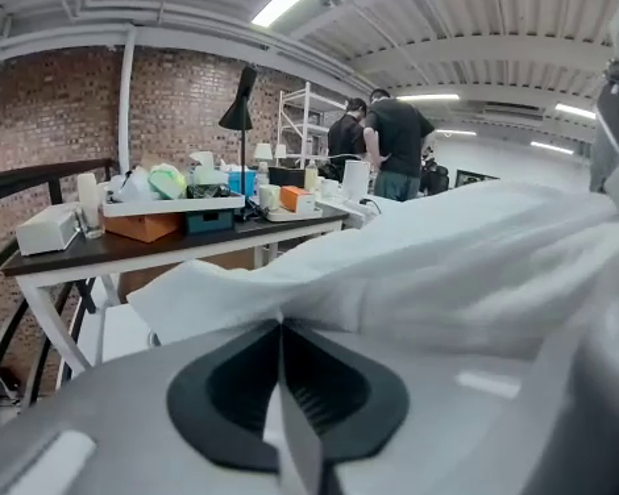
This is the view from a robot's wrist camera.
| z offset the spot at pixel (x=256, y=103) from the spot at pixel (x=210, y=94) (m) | 0.4 |
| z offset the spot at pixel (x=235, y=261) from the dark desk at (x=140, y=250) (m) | 1.4 |
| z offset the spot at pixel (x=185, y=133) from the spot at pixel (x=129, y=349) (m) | 1.7 |
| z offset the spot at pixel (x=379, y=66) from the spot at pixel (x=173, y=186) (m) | 2.1 |
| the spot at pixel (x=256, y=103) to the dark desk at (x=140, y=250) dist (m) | 2.8 |
